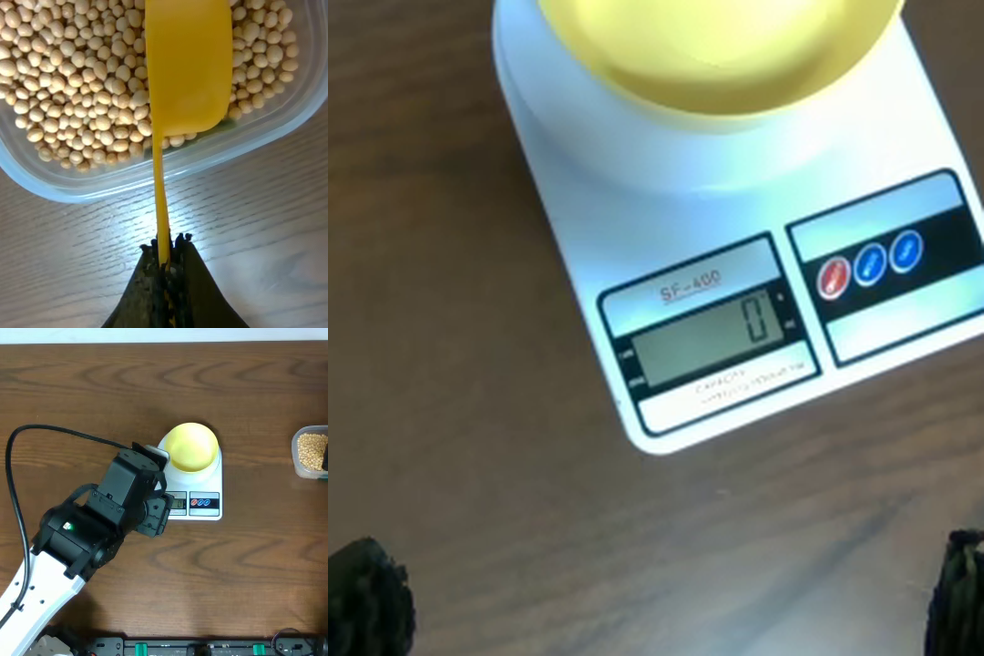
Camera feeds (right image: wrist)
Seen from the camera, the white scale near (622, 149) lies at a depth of 10.5 inches.
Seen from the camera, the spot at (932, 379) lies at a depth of 12.1 inches.
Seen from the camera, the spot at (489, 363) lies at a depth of 12.2 inches.
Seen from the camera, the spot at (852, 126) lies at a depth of 11.7 inches.
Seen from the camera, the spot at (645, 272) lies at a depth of 11.5 inches.
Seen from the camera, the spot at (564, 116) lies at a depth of 10.6 inches.
